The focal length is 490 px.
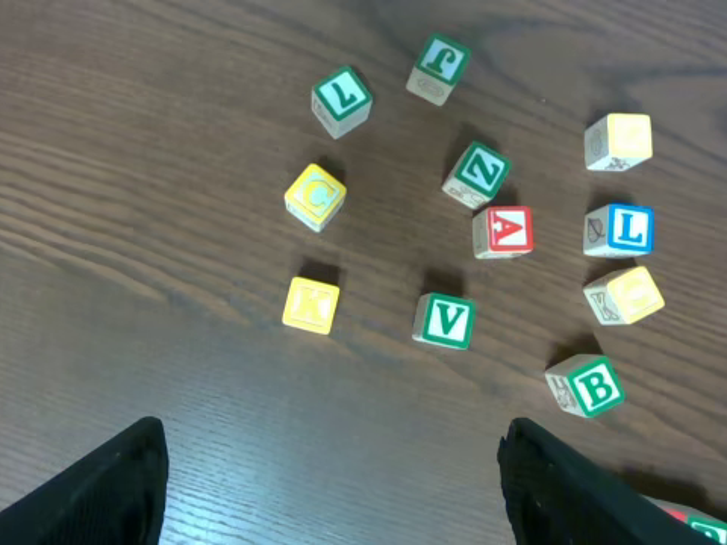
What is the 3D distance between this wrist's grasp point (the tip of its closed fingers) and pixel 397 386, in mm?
244

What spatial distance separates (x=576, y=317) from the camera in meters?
0.35

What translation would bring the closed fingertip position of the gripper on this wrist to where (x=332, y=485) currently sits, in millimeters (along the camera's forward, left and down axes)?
(226, 13, 106)

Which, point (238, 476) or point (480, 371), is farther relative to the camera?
point (480, 371)

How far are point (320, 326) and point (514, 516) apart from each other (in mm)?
218

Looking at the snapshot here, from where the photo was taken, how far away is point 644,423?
0.35 metres

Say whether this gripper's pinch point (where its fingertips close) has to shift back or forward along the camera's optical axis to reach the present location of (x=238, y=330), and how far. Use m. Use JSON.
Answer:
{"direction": "forward", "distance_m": 0.231}

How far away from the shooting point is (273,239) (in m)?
0.34

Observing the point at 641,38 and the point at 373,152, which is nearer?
the point at 373,152

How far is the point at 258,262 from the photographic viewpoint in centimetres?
33.3

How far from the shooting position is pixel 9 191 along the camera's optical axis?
0.32 metres

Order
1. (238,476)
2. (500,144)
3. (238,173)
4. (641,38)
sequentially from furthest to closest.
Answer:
(641,38) > (500,144) > (238,173) > (238,476)

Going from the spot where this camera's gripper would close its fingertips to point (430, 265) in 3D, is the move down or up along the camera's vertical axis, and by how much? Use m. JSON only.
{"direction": "up", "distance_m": 0.039}

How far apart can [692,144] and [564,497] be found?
39.7 centimetres

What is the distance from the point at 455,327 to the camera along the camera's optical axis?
0.31m

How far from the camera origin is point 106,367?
31.3cm

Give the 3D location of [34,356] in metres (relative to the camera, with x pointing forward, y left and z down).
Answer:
(0.309, 0.218, 0.056)

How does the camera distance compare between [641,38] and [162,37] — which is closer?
[162,37]

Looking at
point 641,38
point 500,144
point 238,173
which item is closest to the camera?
point 238,173

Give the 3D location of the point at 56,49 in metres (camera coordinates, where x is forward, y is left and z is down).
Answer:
(0.336, 0.220, -0.160)

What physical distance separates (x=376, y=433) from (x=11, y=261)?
0.27 meters

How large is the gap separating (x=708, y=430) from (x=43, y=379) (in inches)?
17.82

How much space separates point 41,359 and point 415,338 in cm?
24.8

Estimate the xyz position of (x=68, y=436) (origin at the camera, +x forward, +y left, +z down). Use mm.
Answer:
(305, 192, 107)

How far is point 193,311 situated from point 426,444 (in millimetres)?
180

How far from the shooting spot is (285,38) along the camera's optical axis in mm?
355

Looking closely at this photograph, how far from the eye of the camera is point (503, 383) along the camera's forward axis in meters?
0.34
